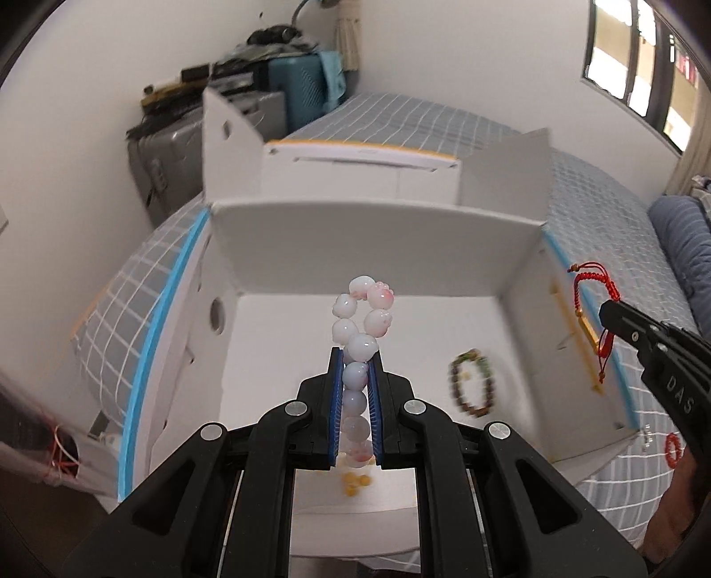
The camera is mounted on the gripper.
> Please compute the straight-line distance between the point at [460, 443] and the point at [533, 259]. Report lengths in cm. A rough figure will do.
27 centimeters.
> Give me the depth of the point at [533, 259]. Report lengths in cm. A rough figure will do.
25 centimeters.
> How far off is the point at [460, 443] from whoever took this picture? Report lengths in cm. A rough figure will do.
6 centimeters.
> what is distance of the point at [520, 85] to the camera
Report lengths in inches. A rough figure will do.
28 inches.
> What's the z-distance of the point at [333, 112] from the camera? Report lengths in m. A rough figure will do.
0.84 meters.
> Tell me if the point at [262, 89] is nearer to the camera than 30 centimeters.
No.
